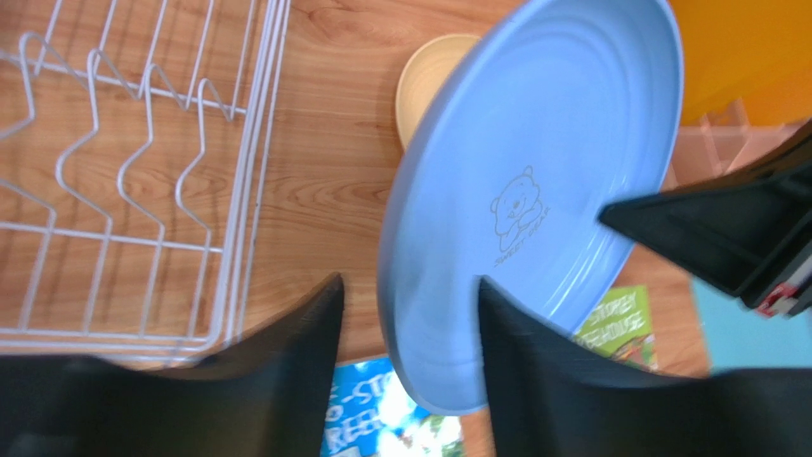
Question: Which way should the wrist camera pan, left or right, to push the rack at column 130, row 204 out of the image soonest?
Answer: right

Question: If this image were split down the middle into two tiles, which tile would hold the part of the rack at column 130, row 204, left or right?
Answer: left

